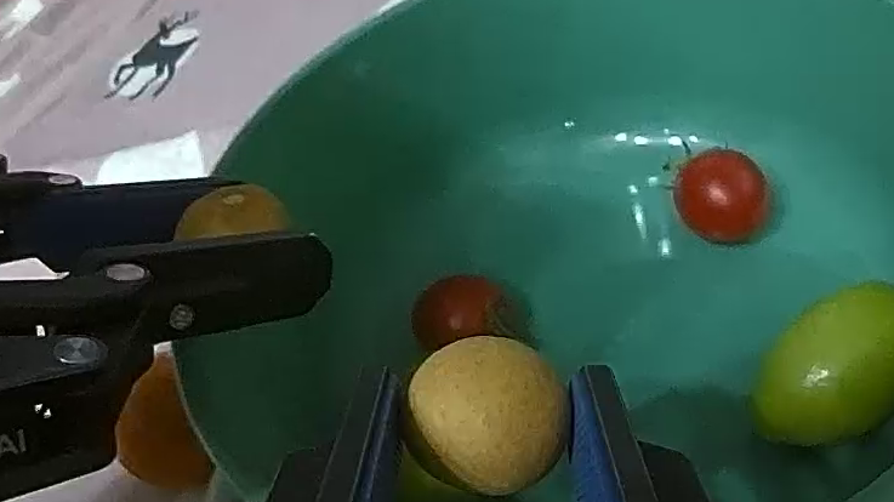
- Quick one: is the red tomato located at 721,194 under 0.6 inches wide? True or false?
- false
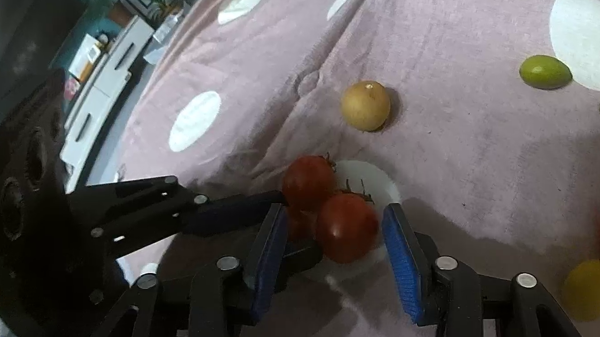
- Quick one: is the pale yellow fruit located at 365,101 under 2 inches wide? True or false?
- true
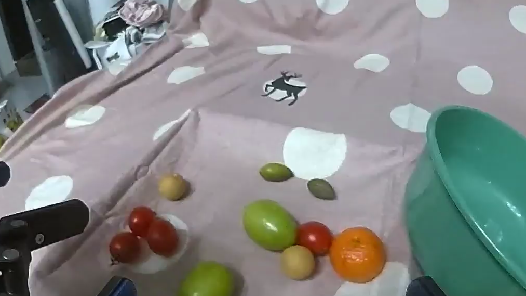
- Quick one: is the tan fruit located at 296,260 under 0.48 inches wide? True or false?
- false
